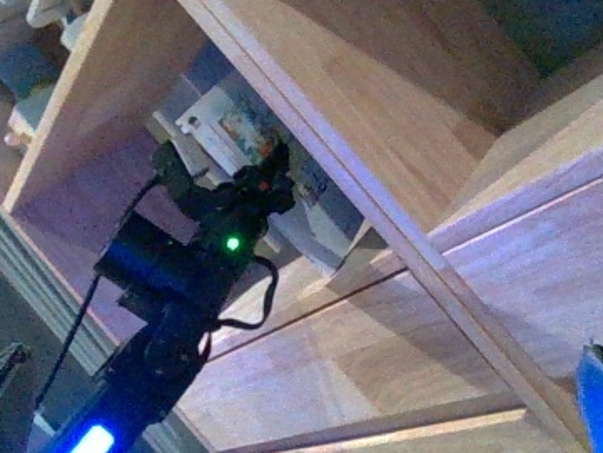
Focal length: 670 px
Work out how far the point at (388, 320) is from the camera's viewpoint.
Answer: ~588 millimeters
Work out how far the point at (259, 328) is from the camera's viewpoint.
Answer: ~711 millimeters
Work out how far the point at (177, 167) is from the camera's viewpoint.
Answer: ~560 millimeters
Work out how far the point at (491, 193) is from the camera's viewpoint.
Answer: ~475 millimeters
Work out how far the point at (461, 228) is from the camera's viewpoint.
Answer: ~486 millimeters
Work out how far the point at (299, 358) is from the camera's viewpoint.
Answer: ~701 millimeters
